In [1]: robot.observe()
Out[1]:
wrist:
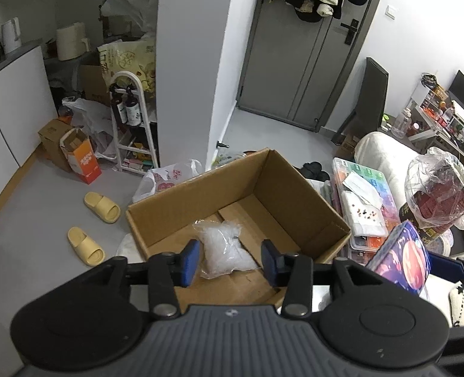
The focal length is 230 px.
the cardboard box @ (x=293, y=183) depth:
28.0 cm
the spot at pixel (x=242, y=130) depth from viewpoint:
162.0 cm
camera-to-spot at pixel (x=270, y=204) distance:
33.4 cm
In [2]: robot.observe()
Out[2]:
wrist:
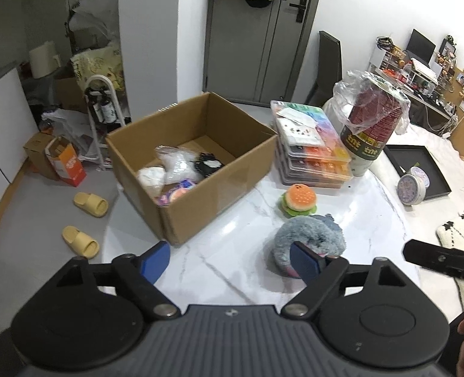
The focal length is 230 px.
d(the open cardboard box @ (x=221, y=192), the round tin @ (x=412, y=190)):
87.3 cm
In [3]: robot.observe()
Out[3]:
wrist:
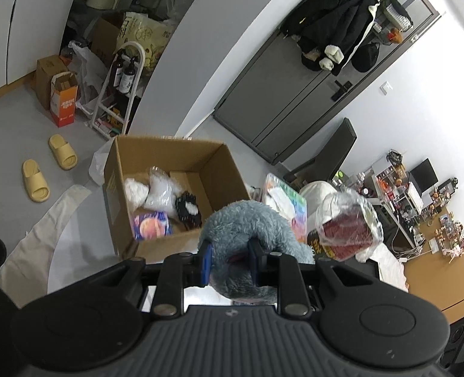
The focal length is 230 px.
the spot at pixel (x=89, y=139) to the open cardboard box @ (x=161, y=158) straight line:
103.2 cm
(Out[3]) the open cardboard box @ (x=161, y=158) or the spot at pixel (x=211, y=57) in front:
the open cardboard box @ (x=161, y=158)
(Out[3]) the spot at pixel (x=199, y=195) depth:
42.1 cm
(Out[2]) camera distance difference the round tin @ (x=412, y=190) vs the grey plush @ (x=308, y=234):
44.7 cm
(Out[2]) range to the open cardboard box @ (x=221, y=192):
28.1 cm
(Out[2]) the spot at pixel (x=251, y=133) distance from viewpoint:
35.0 cm
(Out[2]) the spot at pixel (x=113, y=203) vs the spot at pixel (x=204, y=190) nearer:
the spot at pixel (x=204, y=190)
